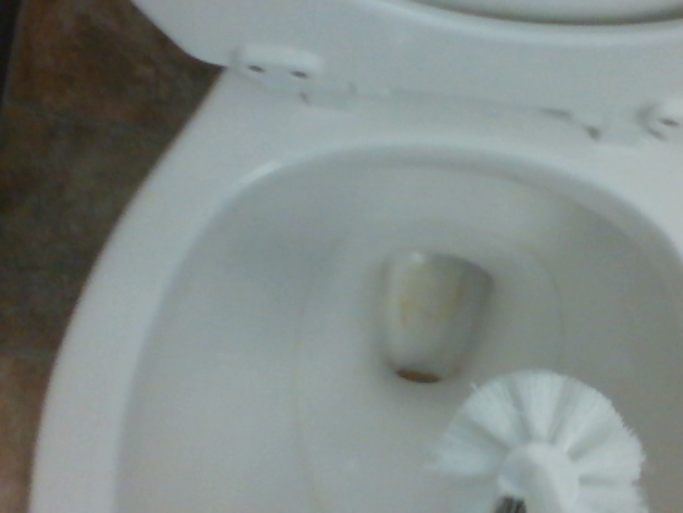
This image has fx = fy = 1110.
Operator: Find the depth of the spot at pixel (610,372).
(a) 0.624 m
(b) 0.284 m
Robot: (a)
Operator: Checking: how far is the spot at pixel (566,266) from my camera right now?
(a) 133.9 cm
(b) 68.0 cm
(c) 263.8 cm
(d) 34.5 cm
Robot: (b)
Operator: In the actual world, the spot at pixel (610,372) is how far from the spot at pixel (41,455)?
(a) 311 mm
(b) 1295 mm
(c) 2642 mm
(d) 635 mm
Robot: (a)
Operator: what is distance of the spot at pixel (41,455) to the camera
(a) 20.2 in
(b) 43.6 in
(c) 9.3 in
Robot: (a)
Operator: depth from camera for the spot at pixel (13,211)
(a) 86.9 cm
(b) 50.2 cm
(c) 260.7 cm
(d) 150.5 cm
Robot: (a)
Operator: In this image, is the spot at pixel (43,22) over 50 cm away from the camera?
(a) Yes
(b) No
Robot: (a)
